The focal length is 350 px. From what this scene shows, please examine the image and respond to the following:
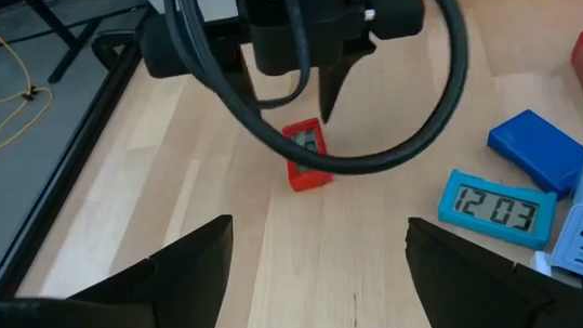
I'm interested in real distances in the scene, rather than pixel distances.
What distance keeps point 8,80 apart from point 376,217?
3.463 meters

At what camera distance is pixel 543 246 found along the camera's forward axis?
209 mm

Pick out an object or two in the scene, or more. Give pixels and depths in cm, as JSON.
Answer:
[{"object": "dark blue block", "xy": [537, 149], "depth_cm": 23.7}]

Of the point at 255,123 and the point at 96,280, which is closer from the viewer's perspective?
the point at 255,123

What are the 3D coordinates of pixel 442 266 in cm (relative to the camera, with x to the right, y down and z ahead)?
(3.7, 2.5, 8.5)

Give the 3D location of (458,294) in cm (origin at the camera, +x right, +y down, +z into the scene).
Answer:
(3.8, 3.0, 7.9)

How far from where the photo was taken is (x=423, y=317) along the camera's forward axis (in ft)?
0.700

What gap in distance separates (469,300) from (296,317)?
0.180 metres

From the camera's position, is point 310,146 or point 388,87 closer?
point 310,146

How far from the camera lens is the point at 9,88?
104.08 inches

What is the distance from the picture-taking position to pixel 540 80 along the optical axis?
0.946 feet

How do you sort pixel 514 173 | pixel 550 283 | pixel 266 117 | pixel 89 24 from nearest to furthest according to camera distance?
pixel 550 283 → pixel 514 173 → pixel 266 117 → pixel 89 24

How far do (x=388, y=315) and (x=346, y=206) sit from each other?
0.277 ft

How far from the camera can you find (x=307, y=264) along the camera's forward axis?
0.255 m

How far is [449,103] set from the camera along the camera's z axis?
134mm

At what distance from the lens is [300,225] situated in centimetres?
27.5

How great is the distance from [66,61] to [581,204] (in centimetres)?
310.6

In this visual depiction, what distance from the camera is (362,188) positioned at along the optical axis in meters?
0.278
